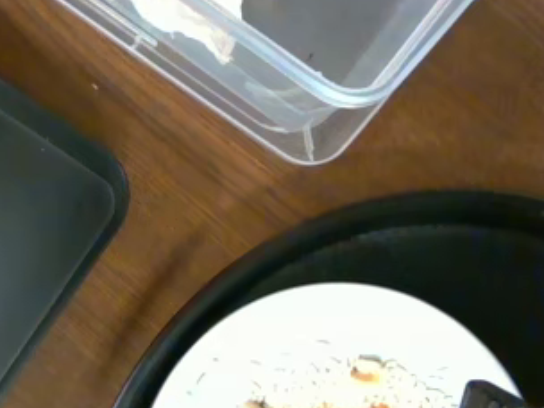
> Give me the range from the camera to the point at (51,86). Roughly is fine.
The point at (51,86) is at a depth of 285 mm.
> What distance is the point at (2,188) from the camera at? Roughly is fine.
The point at (2,188) has a depth from the camera of 273 mm.
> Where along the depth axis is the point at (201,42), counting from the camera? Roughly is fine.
In this image, the depth of the point at (201,42) is roughly 290 mm.
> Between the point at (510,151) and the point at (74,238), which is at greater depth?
Of the point at (510,151) and the point at (74,238), the one farther from the camera is the point at (510,151).
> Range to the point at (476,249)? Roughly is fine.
Seen from the camera, the point at (476,249) lies at a depth of 310 mm.
